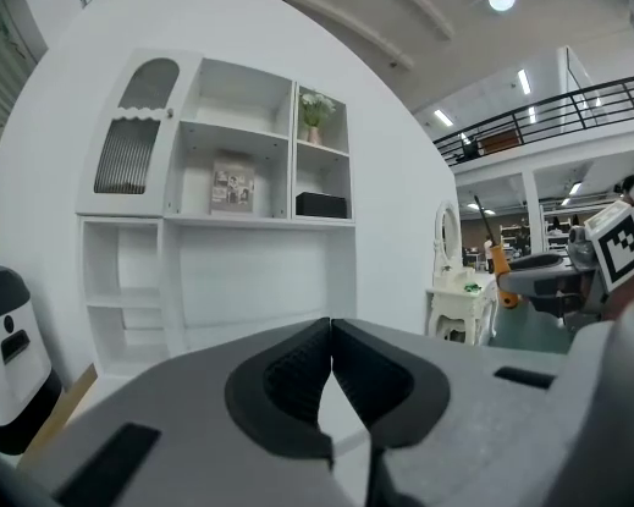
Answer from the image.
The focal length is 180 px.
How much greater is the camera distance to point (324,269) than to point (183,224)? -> 38.3cm
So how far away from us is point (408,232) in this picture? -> 129.9cm
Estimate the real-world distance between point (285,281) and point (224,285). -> 27.5cm
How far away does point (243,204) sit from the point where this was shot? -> 68.7cm
